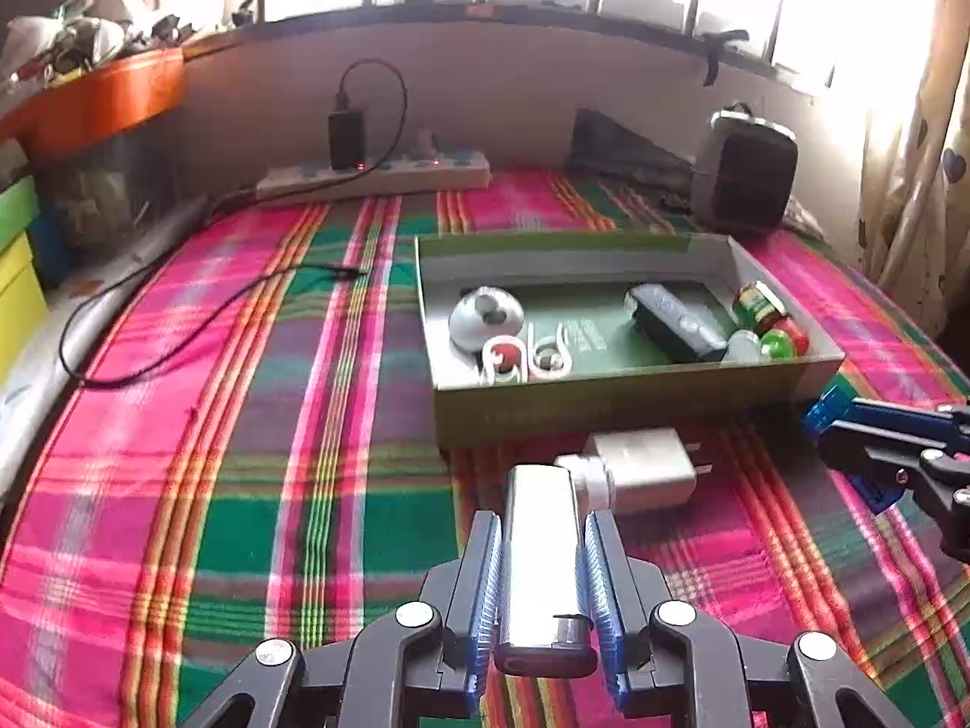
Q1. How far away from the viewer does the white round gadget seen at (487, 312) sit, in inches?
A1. 9.8

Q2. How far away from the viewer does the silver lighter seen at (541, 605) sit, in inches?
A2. 3.4

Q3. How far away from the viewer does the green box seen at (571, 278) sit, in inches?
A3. 12.7

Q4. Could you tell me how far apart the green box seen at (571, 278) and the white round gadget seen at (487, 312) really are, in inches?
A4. 3.9

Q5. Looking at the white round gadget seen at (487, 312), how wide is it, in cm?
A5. 4.2

